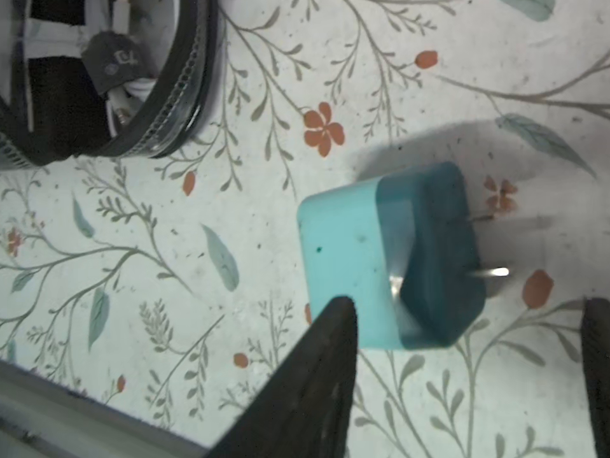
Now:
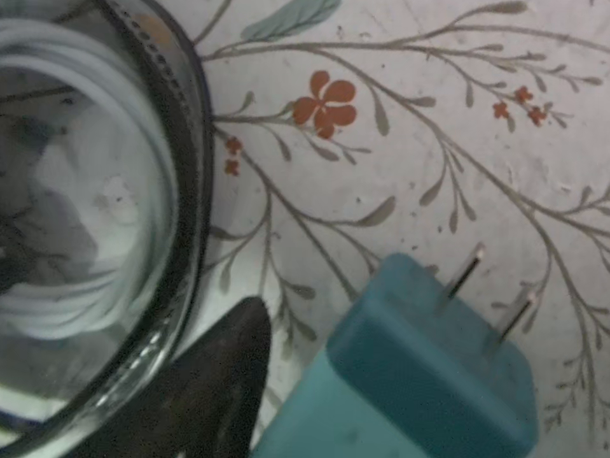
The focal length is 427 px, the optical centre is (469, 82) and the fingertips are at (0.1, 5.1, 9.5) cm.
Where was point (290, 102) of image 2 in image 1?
out of view
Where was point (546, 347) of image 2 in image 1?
[361, 85]
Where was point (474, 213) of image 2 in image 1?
[318, 6]
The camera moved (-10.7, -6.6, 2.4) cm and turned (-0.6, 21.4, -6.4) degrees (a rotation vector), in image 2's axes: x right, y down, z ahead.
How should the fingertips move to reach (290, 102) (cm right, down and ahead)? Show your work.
Match in image 1: out of view, so can't triangulate
Depth by eye ≈ 10.5 cm
Right of the camera = (x - centre x) · depth / focal length = (290 - 469) · 10.5 / 427 = -4.4 cm
Down from the camera = (y - centre y) · depth / focal length = (102 - 82) · 10.5 / 427 = 0.5 cm
From the fingertips = (right, down, depth) - fingertips = (-4.4, 0.5, 10.5) - (0.1, 5.1, 9.5) = (-4.5, -4.6, 1.0) cm
Would closing now pinch that exact spot? no
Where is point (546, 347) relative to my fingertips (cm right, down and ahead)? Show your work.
Match in image 1: (361, 85)
Lens distortion: small
With the camera's turn undone = (361, 85) rotated by (0.6, -21.4, 6.4) degrees = (164, 56)
Shift in x = 164 - 546 = -382 px
Pixels from centre = 164 - 469 = -305 px
Depth = (focal length · move right - pixels from centre · move ahead) / shift = (427 · (-10.7) - (-305) · 2.4) / (-382) = (-4568.9 - (-732)) / (-382) = -3836.9 / (-382) = 10.0 cm
Right of the camera ≈ 1.8 cm
Down from the camera ≈ 5.8 cm
From the fingertips = (right, down, depth) - fingertips = (1.8, 5.8, 10.0) - (0.1, 5.1, 9.5) = (1.7, 0.7, 0.5) cm
Would closing now pinch that exact spot? yes
